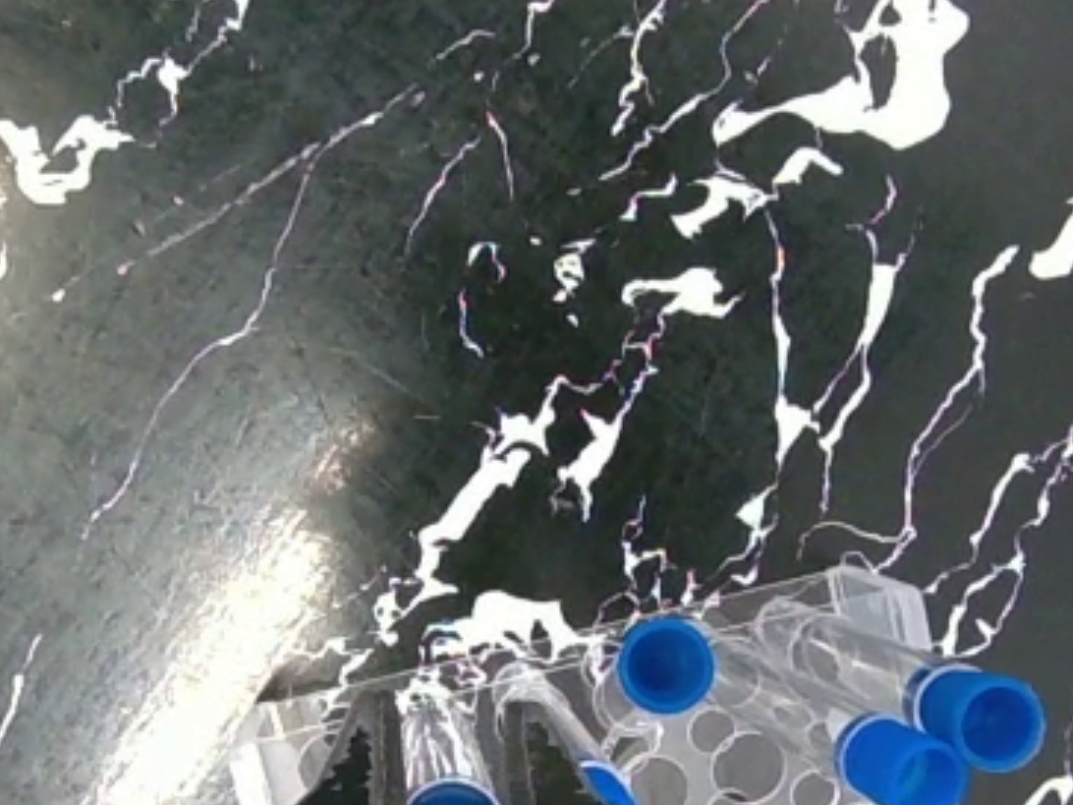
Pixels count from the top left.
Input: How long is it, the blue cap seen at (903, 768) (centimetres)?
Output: It comes to about 2 cm.
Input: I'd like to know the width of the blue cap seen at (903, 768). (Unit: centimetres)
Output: It measures about 1 cm.
